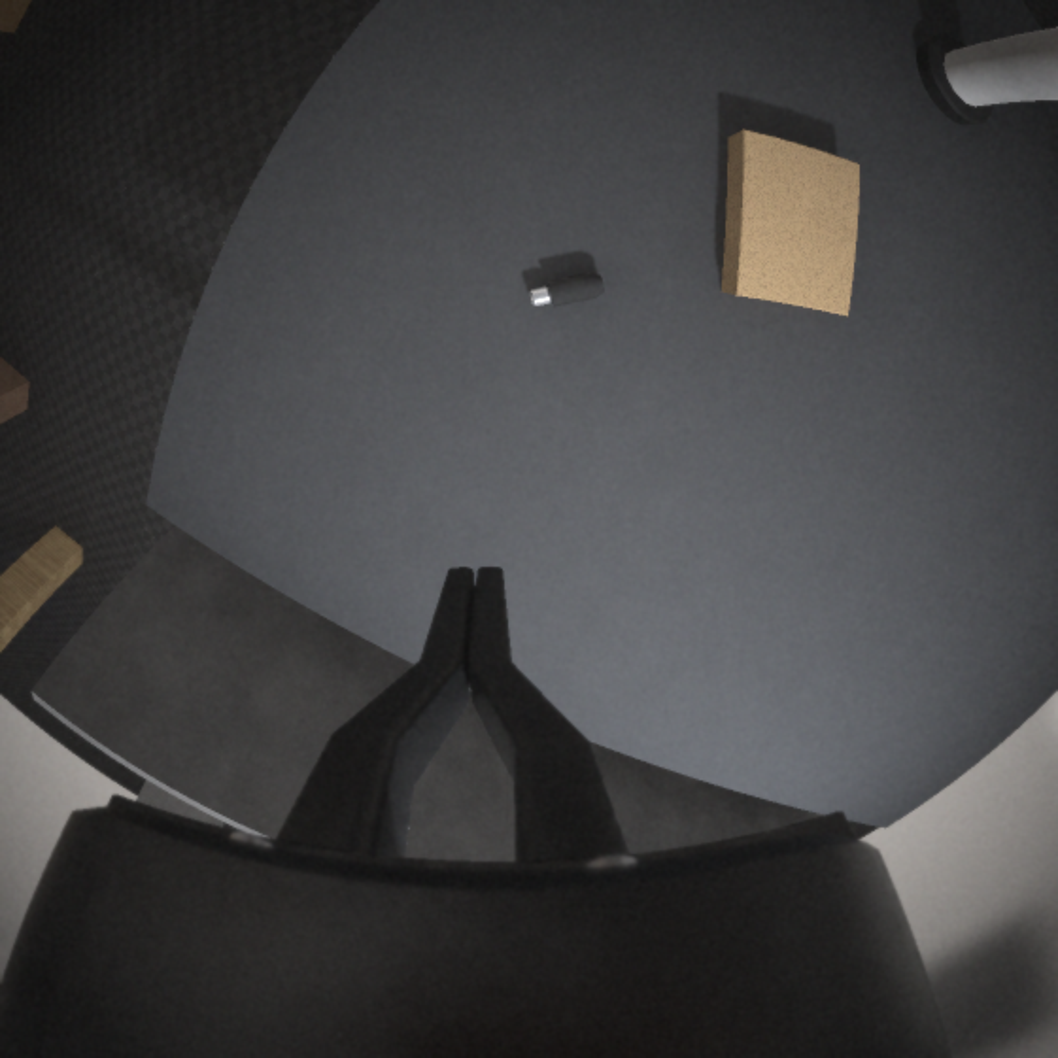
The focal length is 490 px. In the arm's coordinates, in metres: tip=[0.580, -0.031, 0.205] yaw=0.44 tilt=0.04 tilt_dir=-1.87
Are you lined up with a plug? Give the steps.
Plug: at (569, 290)
Going straight down, the gripper lands at: (515, 352)
Offset right in the picture ≈ 0.037 m
Offset up in the picture ≈ 0.047 m
Picture right, in the arm's axes = (cos(yaw), sin(yaw)) = (cos(0.44), sin(0.44)) = (0.905, 0.426)
Picture up, in the arm's axes = (-sin(yaw), cos(yaw)) = (-0.426, 0.905)
Move = offset right × picture right + offset up × picture up = 0.037 × (0.905, 0.426) + 0.047 × (-0.426, 0.905) = (0.013, 0.058) m
Target = tip + move = (0.580, -0.031) + (0.013, 0.058) = (0.593, 0.027) m
Length of the move = √(0.013² + 0.058²) = 0.059 m
Lined up (within 0.02 m)? 0.059 ≥ 0.02, so no
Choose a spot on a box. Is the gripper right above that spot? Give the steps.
Box: at (790, 223)
Going straight down, the gripper lands at: (515, 352)
Offset right in the picture ≈ 0.190 m
Offset up in the picture ≈ 0.111 m
Picture right, in the arm's axes = (cos(yaw), sin(yaw)) = (cos(0.44), sin(0.44)) = (0.905, 0.426)
Picture up, in the arm's axes = (-sin(yaw), cos(yaw)) = (-0.426, 0.905)
Move = offset right × picture right + offset up × picture up = 0.190 × (0.905, 0.426) + 0.111 × (-0.426, 0.905) = (0.125, 0.181) m
Target = tip + move = (0.580, -0.031) + (0.125, 0.181) = (0.705, 0.150) m
Length of the move = √(0.125² + 0.181²) = 0.220 m
Lined up (within 0.02 m)? 0.220 ≥ 0.02, so no
